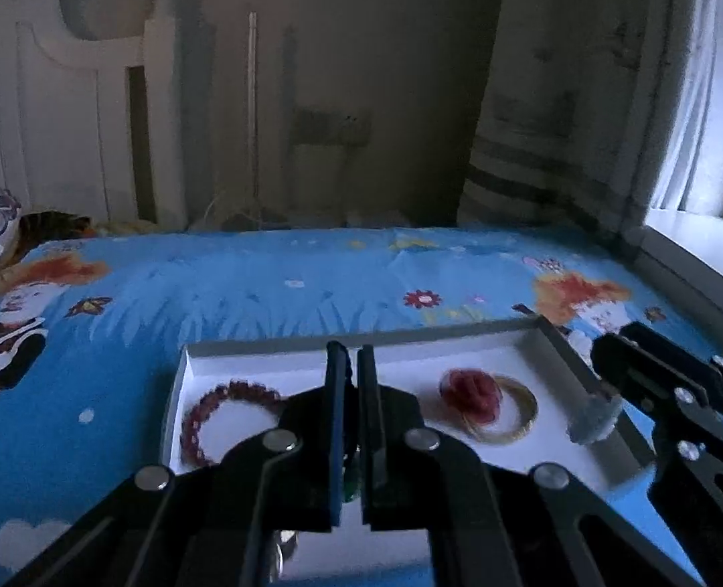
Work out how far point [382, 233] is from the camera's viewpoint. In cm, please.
53.8cm
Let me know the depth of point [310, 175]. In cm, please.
95.1cm
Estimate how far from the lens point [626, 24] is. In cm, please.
44.9cm
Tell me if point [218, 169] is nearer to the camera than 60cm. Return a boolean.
false
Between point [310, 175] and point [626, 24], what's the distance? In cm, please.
75.5cm
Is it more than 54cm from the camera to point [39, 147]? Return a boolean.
true
